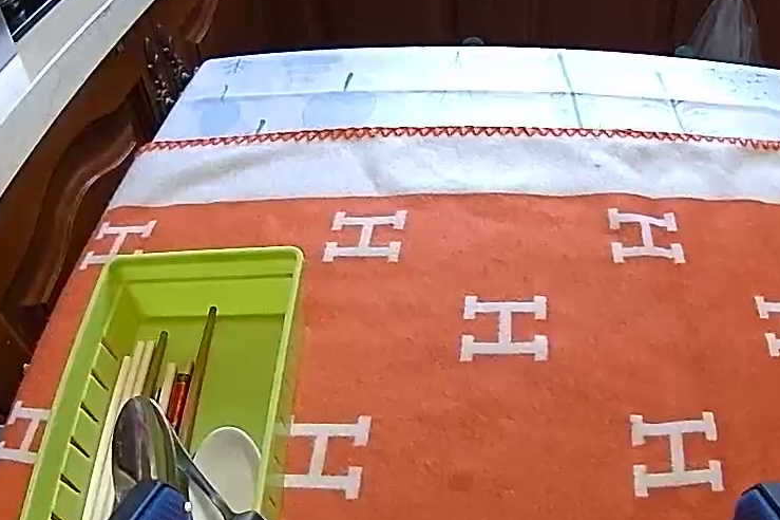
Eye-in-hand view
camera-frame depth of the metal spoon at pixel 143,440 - 0.272 m
